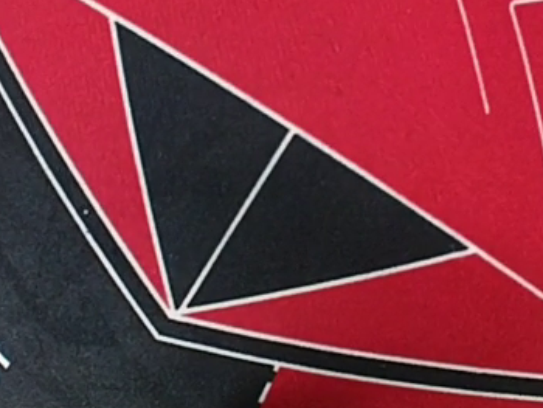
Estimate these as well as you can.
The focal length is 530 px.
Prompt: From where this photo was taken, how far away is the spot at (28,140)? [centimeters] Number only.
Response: 10.0

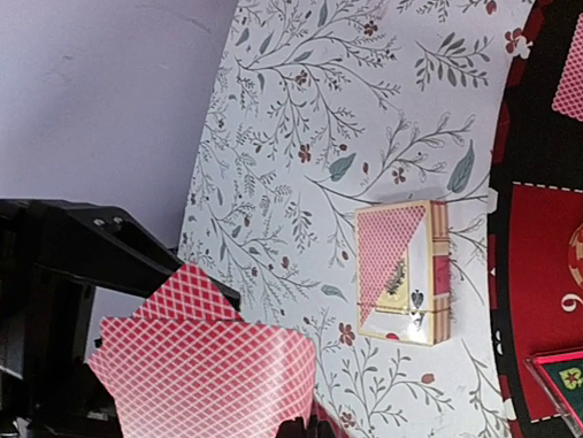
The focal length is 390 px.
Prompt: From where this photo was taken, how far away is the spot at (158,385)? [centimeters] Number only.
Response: 11.6

